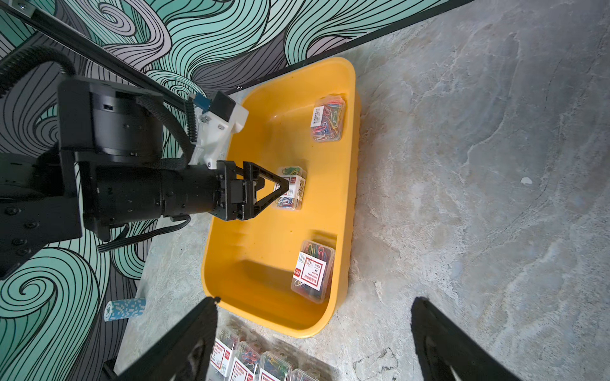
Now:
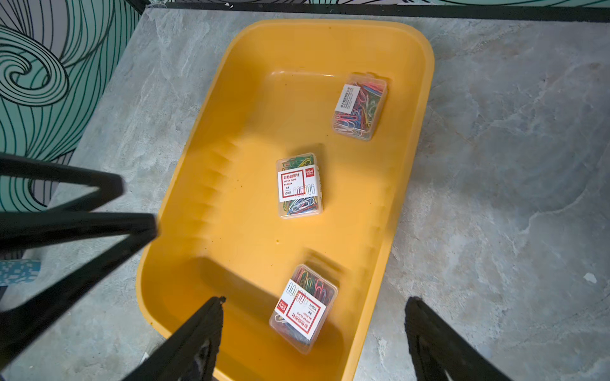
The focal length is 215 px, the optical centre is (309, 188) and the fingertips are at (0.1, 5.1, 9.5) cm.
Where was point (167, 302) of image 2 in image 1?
[222, 290]
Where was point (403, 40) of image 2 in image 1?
[337, 67]
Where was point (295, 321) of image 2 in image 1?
[307, 280]
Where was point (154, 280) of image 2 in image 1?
[214, 280]
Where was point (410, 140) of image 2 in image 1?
[351, 131]
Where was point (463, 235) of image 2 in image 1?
[420, 182]
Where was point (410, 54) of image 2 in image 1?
[345, 73]
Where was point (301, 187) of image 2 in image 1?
[294, 191]
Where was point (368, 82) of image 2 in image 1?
[329, 100]
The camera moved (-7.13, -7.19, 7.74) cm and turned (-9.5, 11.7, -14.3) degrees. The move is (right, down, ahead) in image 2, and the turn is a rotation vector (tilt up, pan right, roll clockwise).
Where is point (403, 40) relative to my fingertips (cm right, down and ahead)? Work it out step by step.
Match in image 1: (337, 67)
Lens distortion: small
Corrected for the turn = (337, 67) rotated by (9.5, -11.7, 14.3) degrees = (330, 25)
Parallax in x = 330 - 403 = -73 px
Pixels from centre = 330 - 309 = 21 px
Depth = (focal length * move right - pixels from centre * move ahead) / parallax = (215 * (-7.13) - 21 * 7.74) / (-73) = (-1532.95 - 162.54) / (-73) = -1695.49 / (-73) = 23.2 cm
Right of the camera ~ 10.0 cm
Down from the camera ~ -15.0 cm
From the fingertips = (right, down, depth) - fingertips = (10.0, -15.0, 23.2) - (0.1, 5.1, 9.5) = (9.9, -20.1, 13.7) cm
Between the fingers? no
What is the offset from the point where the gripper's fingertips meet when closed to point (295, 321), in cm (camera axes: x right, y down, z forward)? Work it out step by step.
Match in image 1: (307, 280)
Lens distortion: small
Corrected for the turn = (307, 280) rotated by (9.5, -11.7, 14.3) degrees = (246, 234)
Parallax in y = 234 - 321 = -87 px
Pixels from centre = 234 - 188 = 46 px
Depth = (focal length * move down - pixels from centre * move ahead) / parallax = (215 * (-7.19) - 46 * 7.74) / (-87) = (-1545.85 - 356.04) / (-87) = -1901.89 / (-87) = 21.9 cm
Right of the camera ~ -1.5 cm
Down from the camera ~ 12.6 cm
From the fingertips = (right, down, depth) - fingertips = (-1.5, 12.6, 21.9) - (0.1, 5.1, 9.5) = (-1.6, 7.5, 12.4) cm
Between the fingers? no
